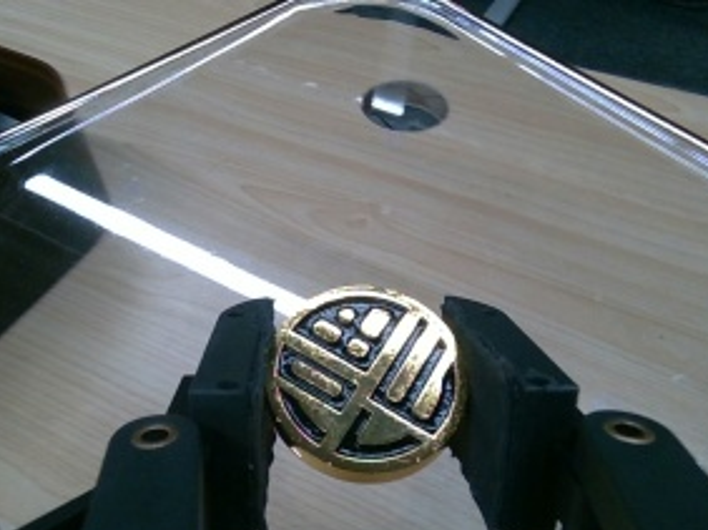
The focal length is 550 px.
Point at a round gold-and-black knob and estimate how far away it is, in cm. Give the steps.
Pixel: (362, 378)
Opposite edges: (274, 383), (465, 383)
Size in pixels = 465 − 274 = 191 px
Actual size ≈ 3.0 cm
Depth = focal length × actual size / size in pixels = 550 × 3.0 / 191 = 8.6 cm
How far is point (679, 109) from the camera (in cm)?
31.0
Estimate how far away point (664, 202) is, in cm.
26.6
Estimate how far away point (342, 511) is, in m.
0.182
